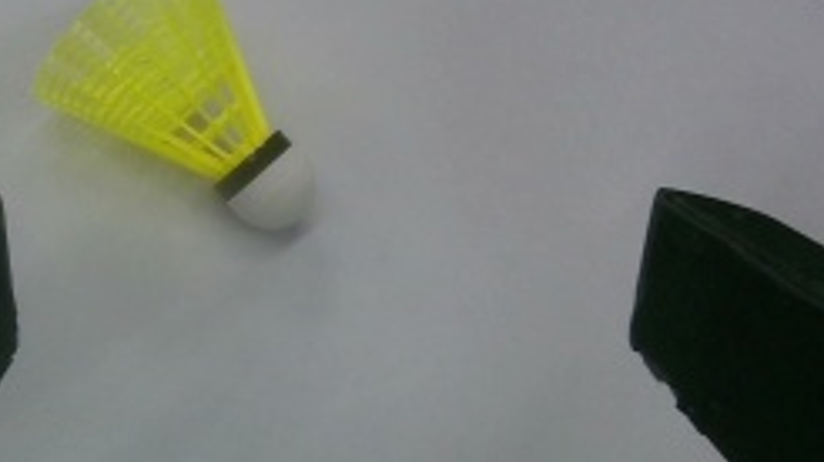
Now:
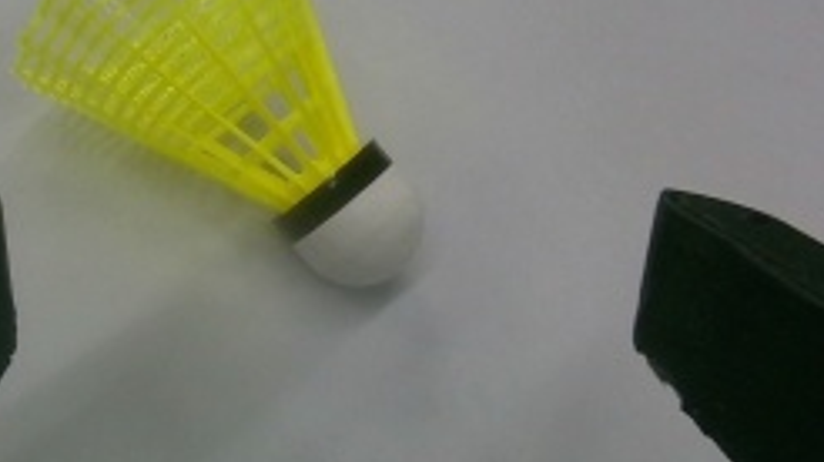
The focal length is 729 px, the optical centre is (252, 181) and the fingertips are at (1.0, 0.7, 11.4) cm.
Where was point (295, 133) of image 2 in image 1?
[225, 127]
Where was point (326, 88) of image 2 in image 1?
[246, 96]
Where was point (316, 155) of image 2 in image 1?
[239, 141]
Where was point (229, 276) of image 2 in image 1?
[182, 228]
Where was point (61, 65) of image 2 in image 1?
[67, 87]
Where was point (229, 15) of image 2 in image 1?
[179, 51]
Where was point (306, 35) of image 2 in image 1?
[231, 62]
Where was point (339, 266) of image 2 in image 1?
[258, 215]
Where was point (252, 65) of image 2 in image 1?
[195, 83]
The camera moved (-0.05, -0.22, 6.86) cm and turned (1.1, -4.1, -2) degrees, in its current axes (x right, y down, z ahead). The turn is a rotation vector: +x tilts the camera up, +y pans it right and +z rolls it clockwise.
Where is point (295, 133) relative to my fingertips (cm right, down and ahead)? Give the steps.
In image 1: (225, 127)
Lens distortion: small
Without the rotation = (225, 127) rotated by (-1.1, 4.1, 2) degrees = (279, 141)
Shift in x = 279 − 295 = -16 px
Pixels from centre = 279 − 252 = 27 px
Depth = (focal length × move right − pixels from centre × move ahead) / shift = (729 × (-0.05) − 27 × 6.86) / (-16) = (-36.45 − 185.22) / (-16) = -221.67 / (-16) = 13.9 cm
Right of the camera = (x − centre x) × depth / focal length = (295 − 252) × 13.9 / 729 = 0.8 cm
Down from the camera = (y − centre y) × depth / focal length = (133 − 181) × 13.9 / 729 = -0.9 cm
Offset = (right, down, depth) − fingertips = (0.8, -0.9, 13.9) − (1.0, 0.7, 11.4) = (-0.2, -1.6, 2.5) cm
Would closing now pinch that exact spot? no
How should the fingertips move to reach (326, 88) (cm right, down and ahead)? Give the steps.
In image 1: (246, 96)
Lens distortion: small
Without the rotation = (246, 96) rotated by (-1.1, 4.1, 2) degrees = (301, 111)
Shift in x = 301 − 326 = -25 px
Pixels from centre = 301 − 252 = 49 px
Depth = (focal length × move right − pixels from centre × move ahead) / shift = (729 × (-0.05) − 49 × 6.86) / (-25) = (-36.45 − 336.14) / (-25) = -372.59 / (-25) = 14.9 cm
Right of the camera = (x − centre x) × depth / focal length = (326 − 252) × 14.9 / 729 = 1.5 cm
Down from the camera = (y − centre y) × depth / focal length = (88 − 181) × 14.9 / 729 = -1.9 cm
Offset = (right, down, depth) − fingertips = (1.5, -1.9, 14.9) − (1.0, 0.7, 11.4) = (0.5, -2.6, 3.5) cm
Would closing now pinch that exact spot? no
